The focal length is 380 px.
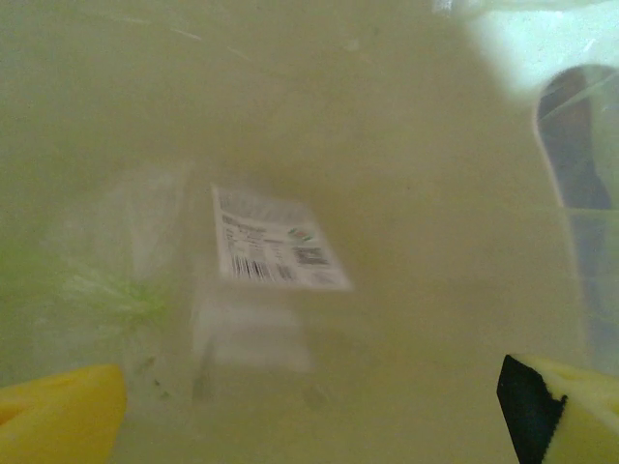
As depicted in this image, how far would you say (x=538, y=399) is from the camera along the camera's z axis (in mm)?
77

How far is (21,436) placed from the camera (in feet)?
0.21

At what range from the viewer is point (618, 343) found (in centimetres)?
40.2

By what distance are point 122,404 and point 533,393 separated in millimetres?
96

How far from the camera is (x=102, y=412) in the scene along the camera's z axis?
8.8 cm

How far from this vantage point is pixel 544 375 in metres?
0.08

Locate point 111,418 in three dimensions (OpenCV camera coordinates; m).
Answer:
(-0.047, 0.045, 0.092)

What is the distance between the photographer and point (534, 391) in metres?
0.08

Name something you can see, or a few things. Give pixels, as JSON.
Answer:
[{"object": "white barcode label", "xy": [276, 251]}, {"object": "lined bin", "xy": [416, 174]}]

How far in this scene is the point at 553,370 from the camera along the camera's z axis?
0.256ft

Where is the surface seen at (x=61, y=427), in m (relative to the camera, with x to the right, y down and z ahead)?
(-0.048, 0.038, 0.074)

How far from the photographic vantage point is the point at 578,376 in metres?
0.08
